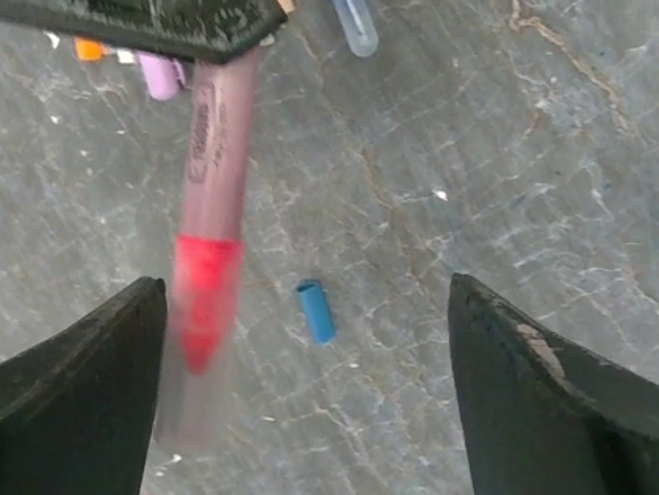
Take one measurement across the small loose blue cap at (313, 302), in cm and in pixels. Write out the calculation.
Physical size ≈ 3.4 cm
Edges: (306, 279), (325, 343)
Apparent size = √((325 − 306)² + (343 − 279)²) = 67 px
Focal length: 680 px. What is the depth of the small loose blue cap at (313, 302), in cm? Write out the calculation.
Depth = focal length × physical size / apparent size = 680 × 3.4 / 67 = 34.5 cm
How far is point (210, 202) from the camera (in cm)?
11.8
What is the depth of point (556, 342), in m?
0.10
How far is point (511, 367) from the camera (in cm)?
10.0
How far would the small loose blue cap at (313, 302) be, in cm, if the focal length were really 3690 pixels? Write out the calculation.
Depth = focal length × physical size / apparent size = 3690 × 3.4 / 67 = 187.3 cm
